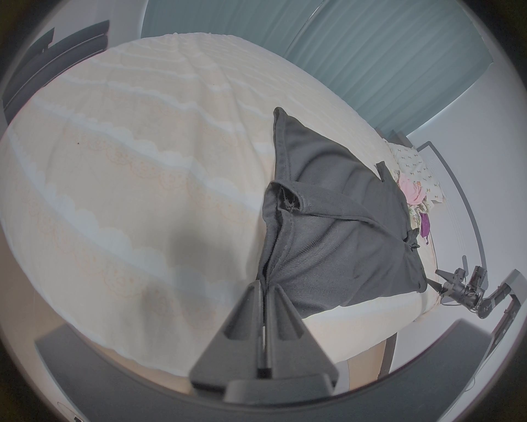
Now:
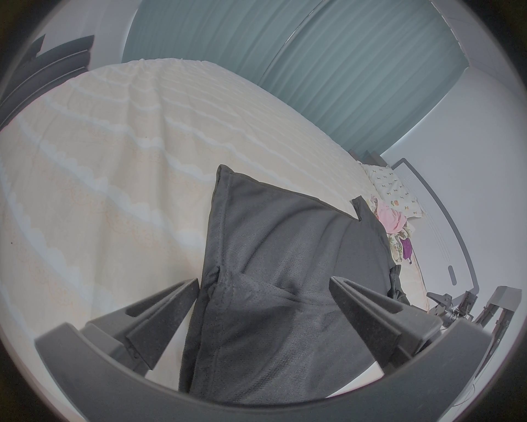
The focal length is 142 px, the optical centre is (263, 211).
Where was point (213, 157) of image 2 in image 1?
[266, 104]
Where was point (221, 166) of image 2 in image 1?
[277, 108]
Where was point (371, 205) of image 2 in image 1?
[394, 176]
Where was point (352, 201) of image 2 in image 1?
[376, 165]
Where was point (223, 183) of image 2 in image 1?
[281, 118]
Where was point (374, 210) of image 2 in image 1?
[396, 180]
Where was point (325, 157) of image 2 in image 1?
[352, 126]
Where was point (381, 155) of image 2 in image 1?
[407, 136]
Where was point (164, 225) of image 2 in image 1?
[244, 134]
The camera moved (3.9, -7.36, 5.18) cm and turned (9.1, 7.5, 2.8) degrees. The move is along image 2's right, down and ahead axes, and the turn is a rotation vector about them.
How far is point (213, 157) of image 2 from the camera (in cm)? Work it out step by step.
Match in image 1: (266, 104)
Lens distortion: too large to triangulate
Estimated depth ≈ 18.9 cm
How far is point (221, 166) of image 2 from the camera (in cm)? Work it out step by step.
Match in image 1: (277, 108)
Lens distortion: too large to triangulate
Estimated depth ≈ 17.3 cm
